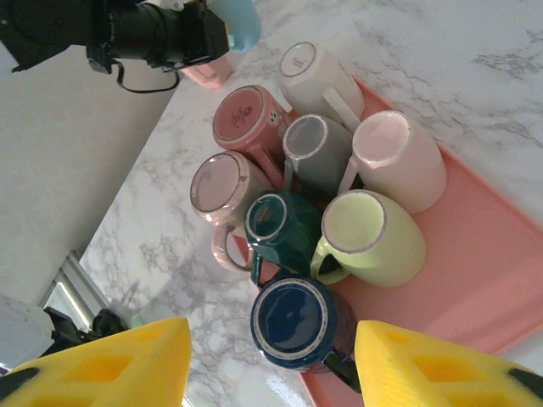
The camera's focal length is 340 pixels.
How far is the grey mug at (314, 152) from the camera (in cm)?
35.9
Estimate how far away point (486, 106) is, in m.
0.358
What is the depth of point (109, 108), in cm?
67.7
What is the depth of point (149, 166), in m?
0.671
